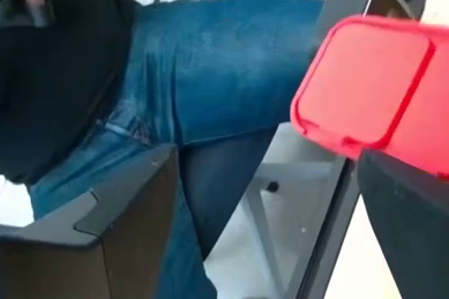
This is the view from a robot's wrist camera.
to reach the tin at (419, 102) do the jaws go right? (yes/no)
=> Yes.
